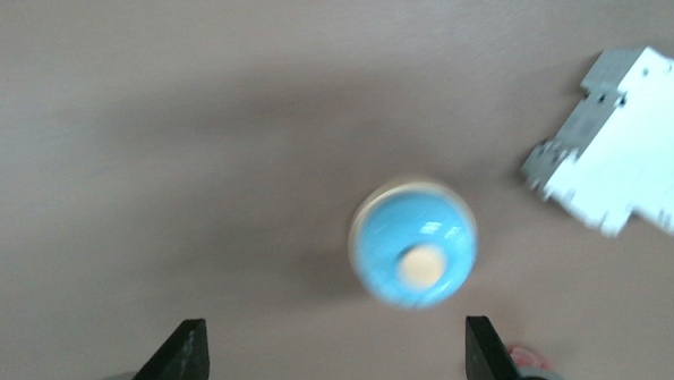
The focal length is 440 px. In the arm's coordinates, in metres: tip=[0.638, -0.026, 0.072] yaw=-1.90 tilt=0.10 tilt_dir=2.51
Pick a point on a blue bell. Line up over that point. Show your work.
Blue bell: at (414, 228)
Where the gripper would land: (347, 244)
Offset right in the image: about 0.033 m
Offset up in the image: about 0.022 m
Image right, in the arm's axes = (cos(yaw), sin(yaw)) = (cos(-1.90), sin(-1.90)) = (-0.323, -0.946)
Image up, in the arm's axes = (-sin(yaw), cos(yaw)) = (0.946, -0.323)
Move = offset right * image right + offset up * image up = 0.033 * (-0.323, -0.946) + 0.022 * (0.946, -0.323) = (0.010, -0.038) m
Target = tip + move = (0.638, -0.026) + (0.010, -0.038) = (0.648, -0.064) m
Length of the move = sqrt(0.010^2 + (-0.038)^2) = 0.039 m
Lined up already (within 0.02 m)? 0.039 >= 0.02, so no
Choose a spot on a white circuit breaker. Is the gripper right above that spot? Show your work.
White circuit breaker: at (636, 151)
Where the gripper would land: (347, 244)
Offset right in the image: about 0.131 m
Offset up in the image: about 0.056 m
Image right, in the arm's axes = (cos(yaw), sin(yaw)) = (cos(-1.90), sin(-1.90)) = (-0.323, -0.946)
Image up, in the arm's axes = (-sin(yaw), cos(yaw)) = (0.946, -0.323)
Move = offset right * image right + offset up * image up = 0.131 * (-0.323, -0.946) + 0.056 * (0.946, -0.323) = (0.011, -0.142) m
Target = tip + move = (0.638, -0.026) + (0.011, -0.142) = (0.649, -0.168) m
Length of the move = sqrt(0.011^2 + (-0.142)^2) = 0.142 m
Lined up (within 0.02 m)? 0.142 >= 0.02, so no
